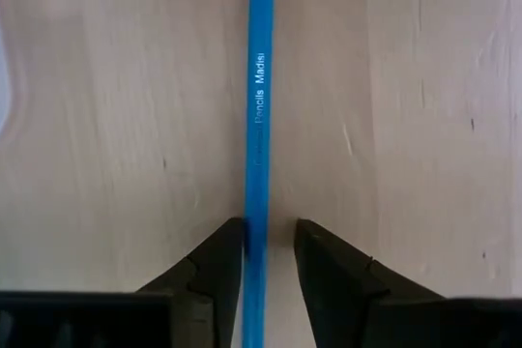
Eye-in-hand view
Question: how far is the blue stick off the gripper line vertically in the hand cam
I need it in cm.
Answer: down: 1.7 cm

